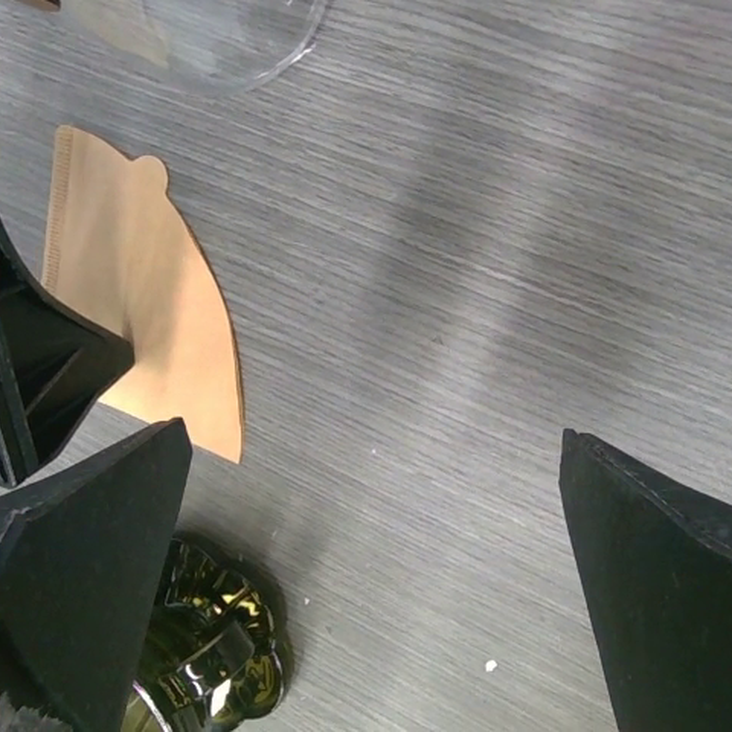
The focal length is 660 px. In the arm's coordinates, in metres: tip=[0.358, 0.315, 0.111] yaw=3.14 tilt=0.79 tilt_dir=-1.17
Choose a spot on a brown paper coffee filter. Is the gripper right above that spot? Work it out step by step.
Brown paper coffee filter: pixel (125, 267)
Going straight down, the gripper lands at: (472, 374)
Error right in the picture ≈ -0.150 m
Error up in the picture ≈ 0.037 m
Picture right, in the arm's axes = (cos(yaw), sin(yaw)) = (cos(3.14), sin(3.14)) = (-1.000, 0.002)
Picture up, in the arm's axes = (-sin(yaw), cos(yaw)) = (-0.002, -1.000)
Move = error right × picture right + error up × picture up = -0.150 × (-1.000, 0.002) + 0.037 × (-0.002, -1.000) = (0.150, -0.037) m
Goal = tip + move = (0.358, 0.315) + (0.150, -0.037) = (0.508, 0.278) m
Distance to move = √(0.150² + (-0.037)²) = 0.154 m
Lined up (within 0.02 m)? 0.154 ≥ 0.02, so no
